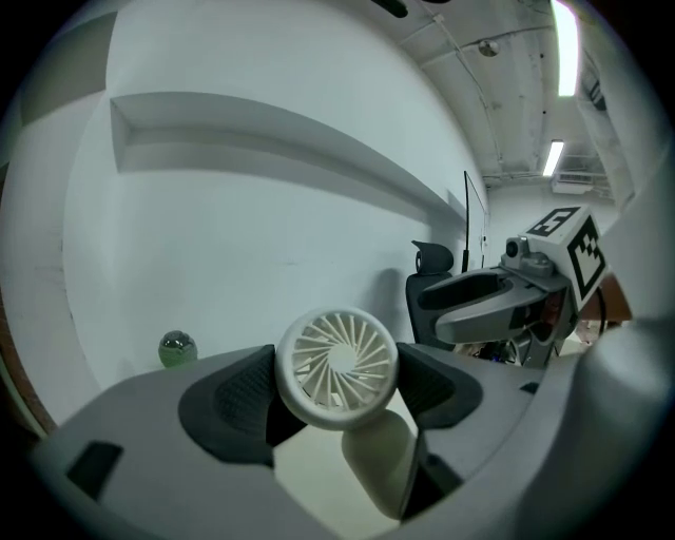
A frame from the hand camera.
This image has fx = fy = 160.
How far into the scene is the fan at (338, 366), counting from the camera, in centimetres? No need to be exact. 7 cm.
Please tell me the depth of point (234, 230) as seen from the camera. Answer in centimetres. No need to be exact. 42 cm.
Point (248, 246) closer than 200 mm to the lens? No.
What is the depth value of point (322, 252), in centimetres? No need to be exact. 60 cm.
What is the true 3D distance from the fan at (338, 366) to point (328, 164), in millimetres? 679 mm.
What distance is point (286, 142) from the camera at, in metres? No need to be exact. 0.45 m.
